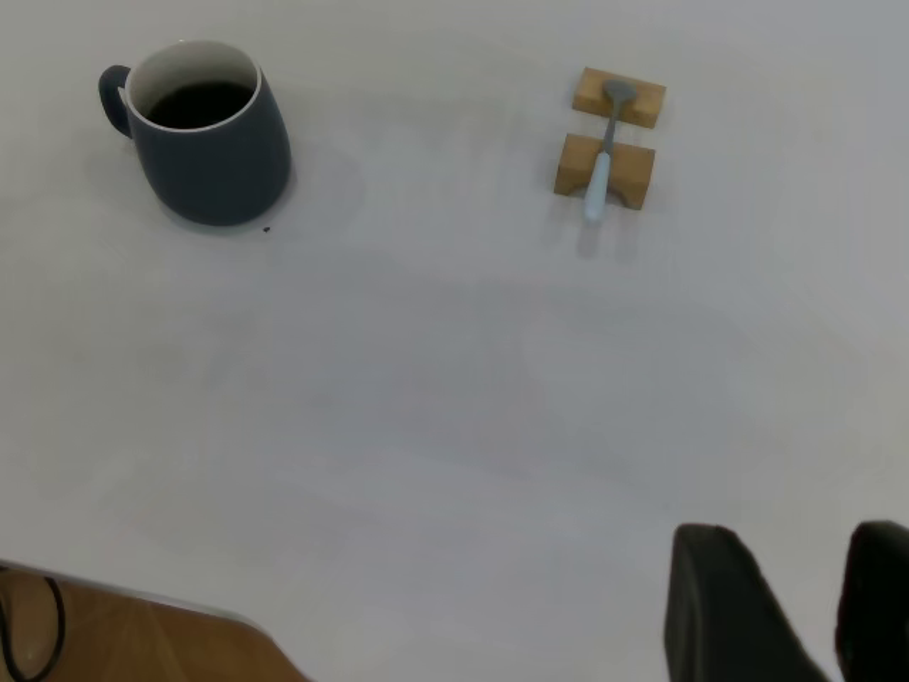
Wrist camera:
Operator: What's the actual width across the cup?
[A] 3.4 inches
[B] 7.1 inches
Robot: A
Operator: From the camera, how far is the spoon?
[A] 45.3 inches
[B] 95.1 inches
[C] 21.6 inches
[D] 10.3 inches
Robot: C
